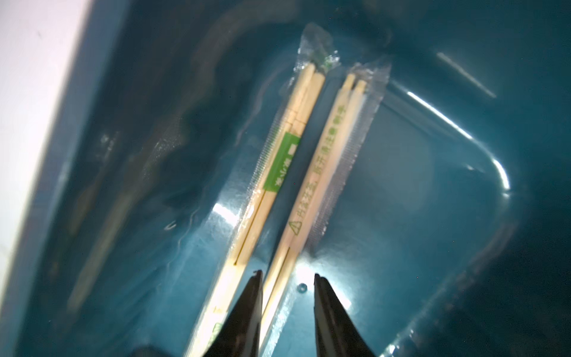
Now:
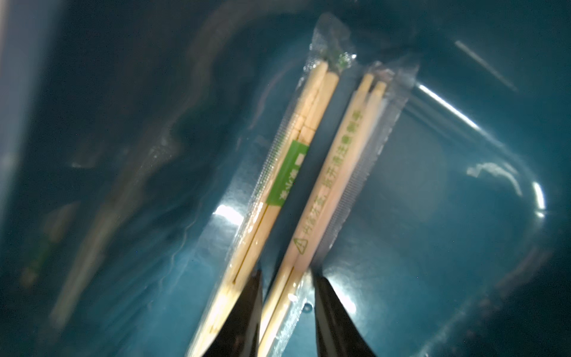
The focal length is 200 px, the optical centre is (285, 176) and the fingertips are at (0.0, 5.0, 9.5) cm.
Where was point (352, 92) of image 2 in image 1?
[337, 89]
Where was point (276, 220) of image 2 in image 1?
[273, 205]
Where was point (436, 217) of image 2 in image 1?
[418, 201]
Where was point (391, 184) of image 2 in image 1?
[376, 172]
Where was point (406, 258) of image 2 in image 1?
[392, 239]
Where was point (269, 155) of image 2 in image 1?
[265, 146]
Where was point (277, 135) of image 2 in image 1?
[271, 128]
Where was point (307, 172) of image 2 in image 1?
[299, 162]
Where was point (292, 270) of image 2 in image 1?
[288, 250]
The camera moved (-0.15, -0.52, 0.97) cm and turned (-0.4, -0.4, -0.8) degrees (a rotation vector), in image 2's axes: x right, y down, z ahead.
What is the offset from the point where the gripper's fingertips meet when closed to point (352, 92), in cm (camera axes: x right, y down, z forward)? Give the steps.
In image 1: (337, 89)
Lens distortion: small
Without the rotation = (337, 89) rotated by (0.4, 0.4, 0.8) degrees = (340, 88)
Parallax in x = 340 − 352 = -12 px
Pixels from centre = 340 − 285 = 55 px
Depth = (focal length × move right − pixels from centre × move ahead) / parallax = (200 × (-0.15) − 55 × 0.97) / (-12) = (-30 − 53.35) / (-12) = -83.35 / (-12) = 6.9 cm
Right of the camera ≈ 2.3 cm
Down from the camera ≈ -2.7 cm
Offset = (right, down, depth) − fingertips = (2.3, -2.7, 6.9) − (0.0, 5.0, 9.5) = (2.3, -7.7, -2.6) cm
Would closing now pinch that exact spot? no
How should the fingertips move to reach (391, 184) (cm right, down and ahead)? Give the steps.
In image 1: (376, 172)
Lens distortion: small
Without the rotation = (376, 172) rotated by (0.4, 0.4, 0.8) degrees = (378, 172)
Parallax in x = 378 − 391 = -13 px
Pixels from centre = 378 − 285 = 93 px
Depth = (focal length × move right − pixels from centre × move ahead) / parallax = (200 × (-0.15) − 93 × 0.97) / (-13) = (-30 − 90.21) / (-13) = -120.21 / (-13) = 9.2 cm
Right of the camera = (x − centre x) × depth / focal length = (391 − 285) × 9.2 / 200 = 4.9 cm
Down from the camera = (y − centre y) × depth / focal length = (184 − 176) × 9.2 / 200 = 0.4 cm
Offset = (right, down, depth) − fingertips = (4.9, 0.4, 9.2) − (0.0, 5.0, 9.5) = (4.9, -4.6, -0.3) cm
Would closing now pinch that exact spot? no
